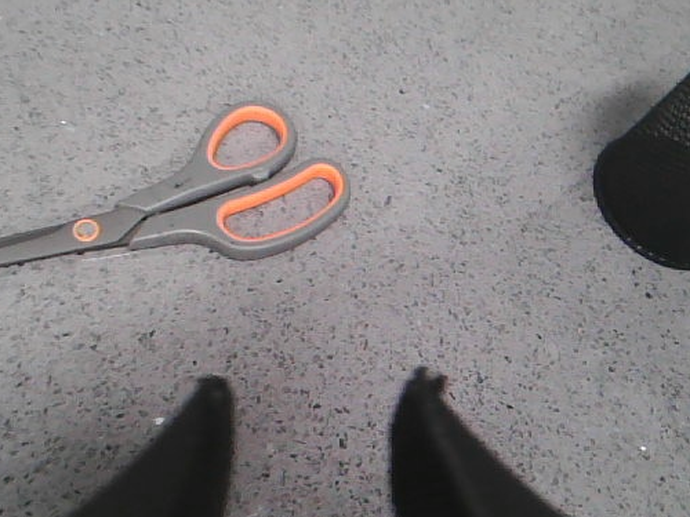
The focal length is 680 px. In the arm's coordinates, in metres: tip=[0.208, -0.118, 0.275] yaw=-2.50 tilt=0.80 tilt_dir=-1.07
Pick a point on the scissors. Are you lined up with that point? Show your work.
Scissors: at (186, 207)
Where the gripper would land if lowered vertically: (238, 496)
Error right in the picture ≈ -0.032 m
Error up in the picture ≈ 0.119 m
Picture right, in the arm's axes = (cos(yaw), sin(yaw)) = (cos(-2.50), sin(-2.50)) = (-0.801, -0.598)
Picture up, in the arm's axes = (-sin(yaw), cos(yaw)) = (0.598, -0.801)
Move = error right × picture right + error up × picture up = -0.032 × (-0.801, -0.598) + 0.119 × (0.598, -0.801) = (0.097, -0.076) m
New position = tip + move = (0.208, -0.118) + (0.097, -0.076) = (0.305, -0.194) m
Length of the move = √(0.097² + (-0.076)²) = 0.123 m
Lined up (within 0.02 m)? 0.123 ≥ 0.02, so no
